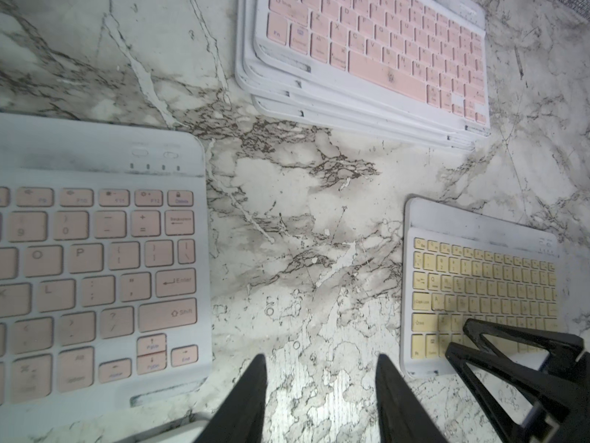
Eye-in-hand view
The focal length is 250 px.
Q: how far is the yellow keypad @ (464, 287) off the gripper centerline, left or right?
A: Right 14.6cm
Q: How deep is the yellow keypad @ (464, 287) relative to the fingertips, in the gripper's pointing direction?
A: Roughly 13.1cm
